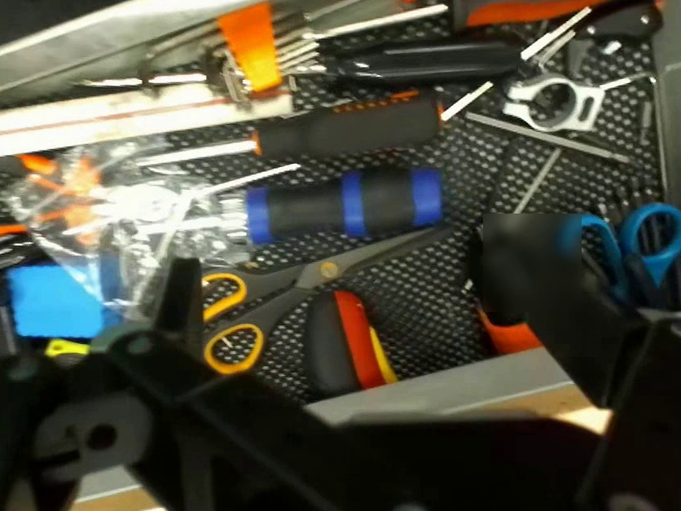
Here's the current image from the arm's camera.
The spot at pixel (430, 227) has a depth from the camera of 39.6 cm.
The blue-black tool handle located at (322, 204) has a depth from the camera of 37.1 cm.
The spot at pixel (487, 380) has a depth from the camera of 34.9 cm.
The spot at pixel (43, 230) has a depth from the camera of 37.9 cm.
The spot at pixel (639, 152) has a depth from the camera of 38.8 cm.
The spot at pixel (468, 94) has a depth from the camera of 37.2 cm.
